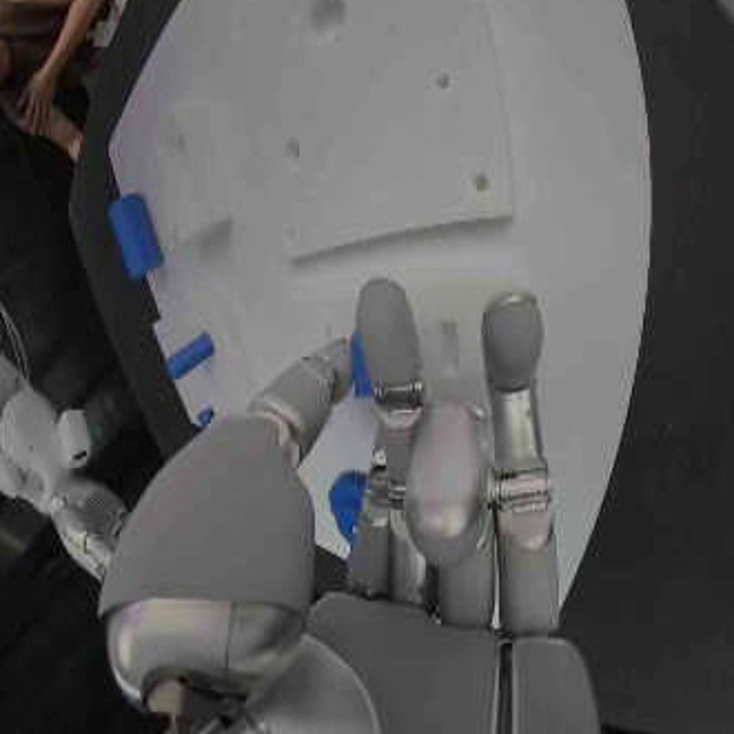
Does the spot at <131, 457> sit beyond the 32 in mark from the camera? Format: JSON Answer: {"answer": true}
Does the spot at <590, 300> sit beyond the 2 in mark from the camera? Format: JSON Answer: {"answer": true}
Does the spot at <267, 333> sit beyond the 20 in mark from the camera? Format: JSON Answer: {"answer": false}
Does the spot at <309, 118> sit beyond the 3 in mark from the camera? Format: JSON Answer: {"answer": true}
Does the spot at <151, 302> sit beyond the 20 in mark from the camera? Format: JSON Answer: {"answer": false}
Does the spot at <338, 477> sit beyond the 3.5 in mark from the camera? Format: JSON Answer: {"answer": true}
